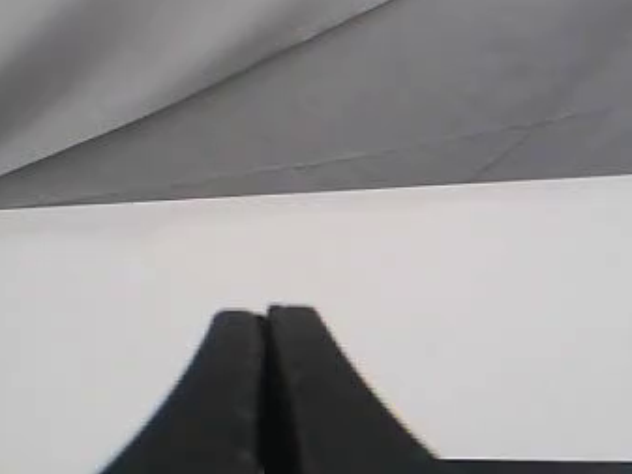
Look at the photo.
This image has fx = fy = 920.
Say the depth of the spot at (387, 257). Around 0.586 meters.
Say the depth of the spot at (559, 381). Around 0.482 meters.
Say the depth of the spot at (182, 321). Around 0.531 meters.
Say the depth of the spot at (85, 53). Around 0.924 meters.
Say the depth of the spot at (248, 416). Around 0.089 meters.
